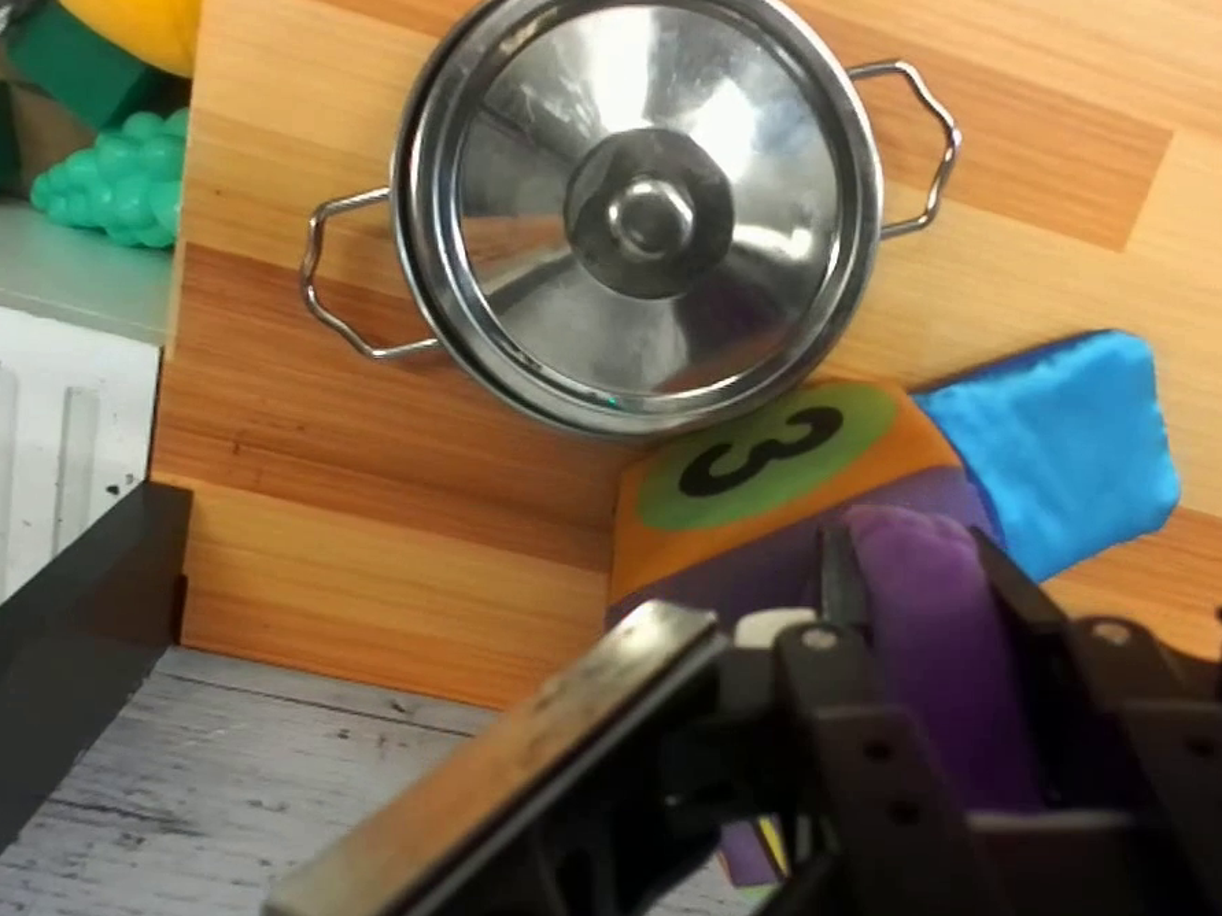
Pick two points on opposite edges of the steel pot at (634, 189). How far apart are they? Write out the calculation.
True size ≈ 10.4 cm
Edges: (404, 119), (866, 284)
Size in pixels = √((866 - 404)² + (284 - 119)²) = 491 px
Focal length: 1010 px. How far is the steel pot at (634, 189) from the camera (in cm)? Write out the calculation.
Depth = focal length · true size / size in pixels = 1010 · 10.4 / 491 = 21.4 cm
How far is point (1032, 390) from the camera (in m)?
0.268
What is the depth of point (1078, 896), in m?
0.084
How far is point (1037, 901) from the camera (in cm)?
8.4
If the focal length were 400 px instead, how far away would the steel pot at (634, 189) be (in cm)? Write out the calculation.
Depth = focal length · true size / size in pixels = 400 · 10.4 / 491 = 8.5 cm
